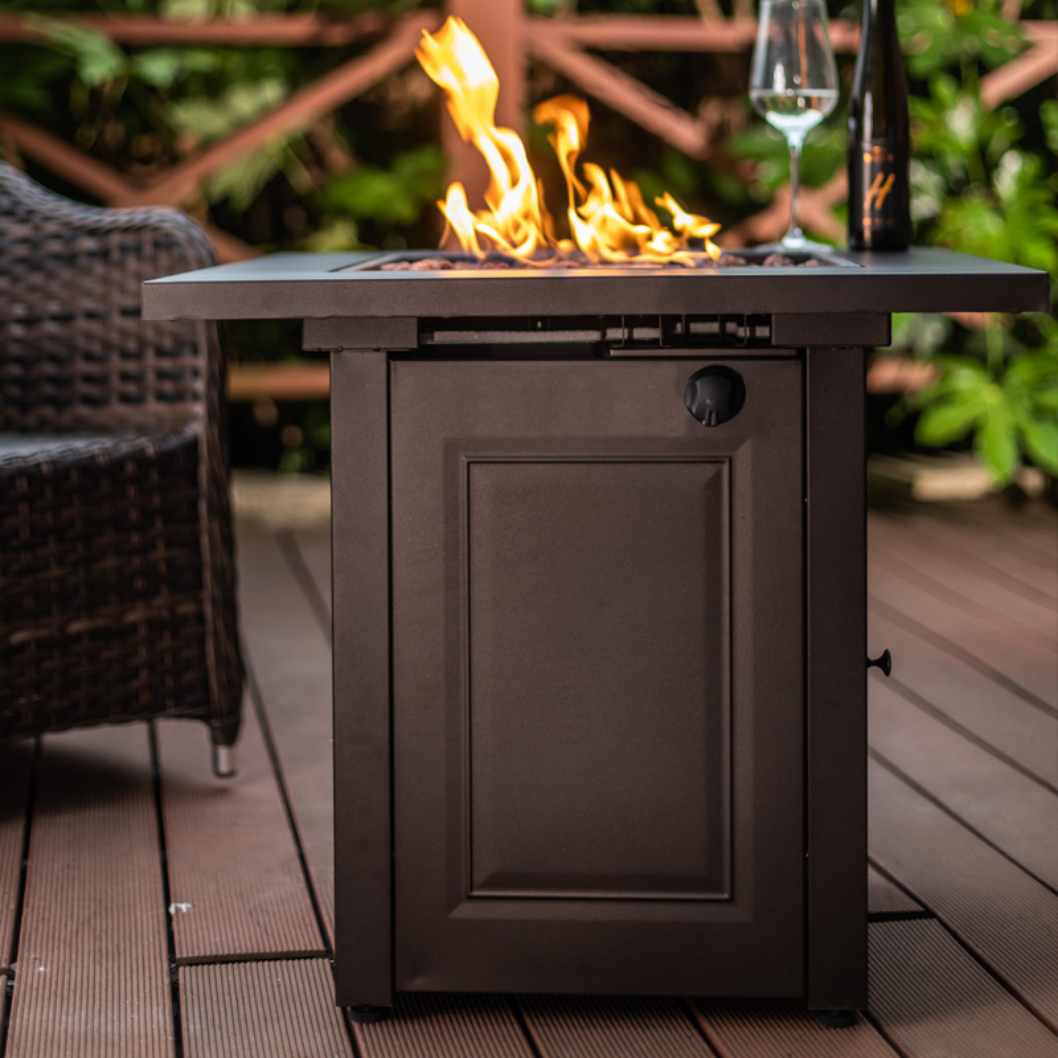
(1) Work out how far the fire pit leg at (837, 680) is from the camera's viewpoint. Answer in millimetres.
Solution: Its depth is about 1817 millimetres.
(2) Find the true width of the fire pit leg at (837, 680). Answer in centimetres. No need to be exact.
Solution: That'd be about 4 centimetres.
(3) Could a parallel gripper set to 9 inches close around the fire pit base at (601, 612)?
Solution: No
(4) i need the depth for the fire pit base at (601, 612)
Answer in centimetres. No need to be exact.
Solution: 182 centimetres, roughly.
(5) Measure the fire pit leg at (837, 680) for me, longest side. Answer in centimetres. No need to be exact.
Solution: Roughly 55 centimetres.
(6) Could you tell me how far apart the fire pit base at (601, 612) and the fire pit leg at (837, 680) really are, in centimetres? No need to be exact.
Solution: They're about 21 centimetres apart.
